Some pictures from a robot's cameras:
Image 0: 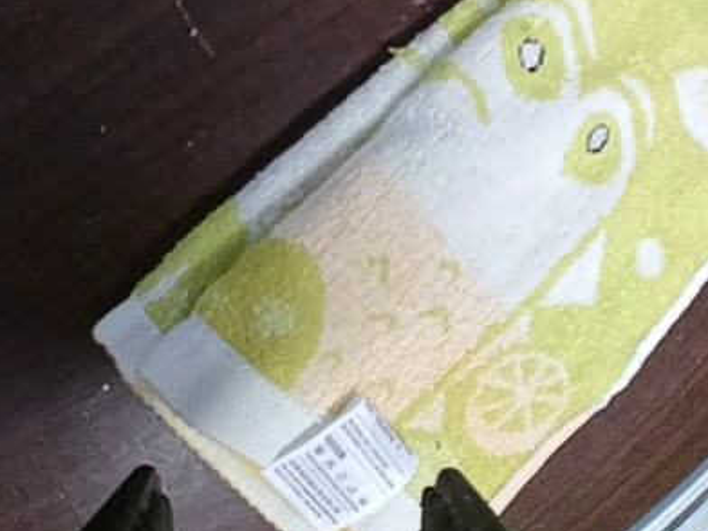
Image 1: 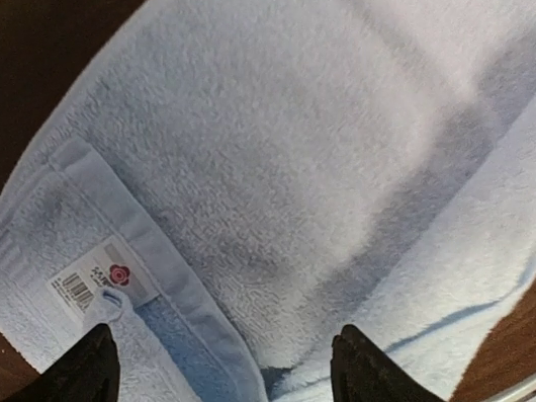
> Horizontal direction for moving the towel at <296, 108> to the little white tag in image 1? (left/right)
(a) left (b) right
(a) left
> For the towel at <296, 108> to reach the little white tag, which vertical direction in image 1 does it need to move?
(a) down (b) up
(a) down
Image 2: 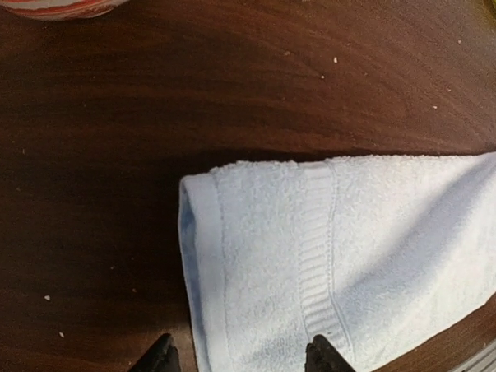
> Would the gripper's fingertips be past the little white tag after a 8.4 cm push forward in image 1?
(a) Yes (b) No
(a) Yes
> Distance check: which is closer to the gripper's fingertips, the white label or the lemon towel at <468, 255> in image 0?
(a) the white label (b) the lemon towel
(a) the white label
